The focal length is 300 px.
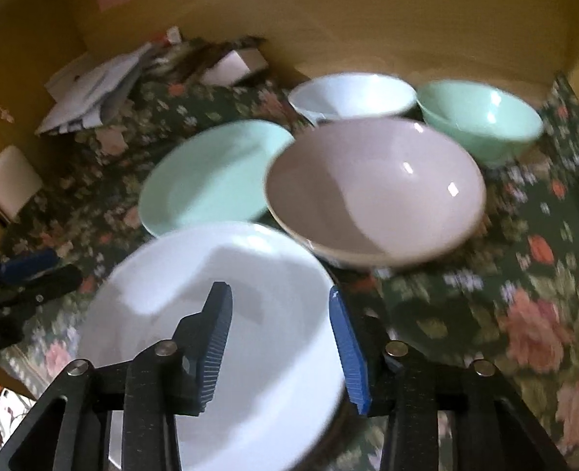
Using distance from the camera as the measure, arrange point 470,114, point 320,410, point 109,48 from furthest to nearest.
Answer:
point 109,48
point 470,114
point 320,410

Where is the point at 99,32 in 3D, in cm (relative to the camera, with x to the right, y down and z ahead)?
(-34.2, -36.1, 36.7)

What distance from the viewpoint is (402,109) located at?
26.0cm

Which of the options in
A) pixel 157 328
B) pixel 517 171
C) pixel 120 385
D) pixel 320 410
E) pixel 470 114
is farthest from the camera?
pixel 470 114

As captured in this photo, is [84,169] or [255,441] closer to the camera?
[255,441]

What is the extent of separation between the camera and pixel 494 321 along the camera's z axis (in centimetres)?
15.6

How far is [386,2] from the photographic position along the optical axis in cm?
26.4

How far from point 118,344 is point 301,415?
0.150 metres

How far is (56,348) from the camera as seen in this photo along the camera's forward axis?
215 mm

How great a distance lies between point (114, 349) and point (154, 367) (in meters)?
0.166

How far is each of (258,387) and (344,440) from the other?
0.063 metres

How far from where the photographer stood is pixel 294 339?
7.13 inches

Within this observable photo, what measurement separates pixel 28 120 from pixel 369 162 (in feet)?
1.673

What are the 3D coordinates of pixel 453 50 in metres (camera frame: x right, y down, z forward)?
(0.208, -0.226, 0.281)

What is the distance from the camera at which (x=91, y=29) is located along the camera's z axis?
36.1cm

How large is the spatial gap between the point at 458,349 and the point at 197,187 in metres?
0.291

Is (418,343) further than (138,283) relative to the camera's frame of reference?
No

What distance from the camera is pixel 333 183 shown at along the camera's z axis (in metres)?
0.256

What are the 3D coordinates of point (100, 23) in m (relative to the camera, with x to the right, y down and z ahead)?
(-0.331, -0.370, 0.351)

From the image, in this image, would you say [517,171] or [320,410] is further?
[517,171]

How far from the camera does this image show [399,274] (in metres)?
0.200

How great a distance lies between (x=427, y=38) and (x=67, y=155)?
572 mm

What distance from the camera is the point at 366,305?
191mm
